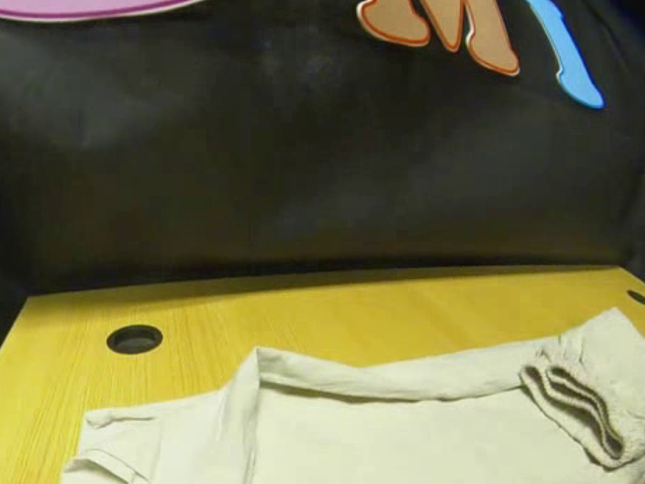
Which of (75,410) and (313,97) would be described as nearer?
(75,410)

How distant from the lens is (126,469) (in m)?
0.203

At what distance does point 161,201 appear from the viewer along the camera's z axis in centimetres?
40.6

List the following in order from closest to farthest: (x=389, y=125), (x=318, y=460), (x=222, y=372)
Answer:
1. (x=318, y=460)
2. (x=222, y=372)
3. (x=389, y=125)

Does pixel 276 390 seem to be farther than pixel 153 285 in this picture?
No

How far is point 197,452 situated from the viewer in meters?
0.230

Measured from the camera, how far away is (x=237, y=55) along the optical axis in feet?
1.212

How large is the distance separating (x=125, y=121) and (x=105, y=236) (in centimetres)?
13.7

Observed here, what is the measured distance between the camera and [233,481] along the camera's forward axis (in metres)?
0.209

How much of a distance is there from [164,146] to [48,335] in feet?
0.754

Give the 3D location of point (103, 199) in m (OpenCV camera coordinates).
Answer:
(-0.197, -0.050, 0.380)

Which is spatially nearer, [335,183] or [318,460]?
[318,460]

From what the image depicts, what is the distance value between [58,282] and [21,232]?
0.280 ft

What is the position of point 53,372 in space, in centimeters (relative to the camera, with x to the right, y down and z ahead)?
(-21.1, 11.7, 29.4)

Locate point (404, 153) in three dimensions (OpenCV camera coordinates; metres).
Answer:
(0.098, -0.110, 0.486)

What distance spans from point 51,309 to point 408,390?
358 millimetres

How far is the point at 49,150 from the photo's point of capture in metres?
0.331

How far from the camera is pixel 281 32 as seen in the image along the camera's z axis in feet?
1.234

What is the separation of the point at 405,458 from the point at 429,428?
0.038 metres

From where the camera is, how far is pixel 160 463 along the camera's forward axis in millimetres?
217

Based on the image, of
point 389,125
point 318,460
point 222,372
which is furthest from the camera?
point 389,125

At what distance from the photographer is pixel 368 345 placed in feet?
1.302

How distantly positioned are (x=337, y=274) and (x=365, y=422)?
0.876 ft
